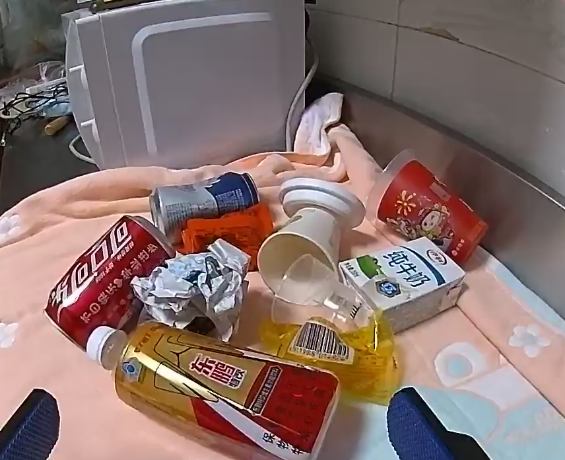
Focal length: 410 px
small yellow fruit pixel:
No small yellow fruit in view
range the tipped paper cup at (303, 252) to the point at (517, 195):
23.4cm
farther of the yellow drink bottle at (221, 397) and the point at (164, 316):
The point at (164, 316)
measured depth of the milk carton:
33.3cm
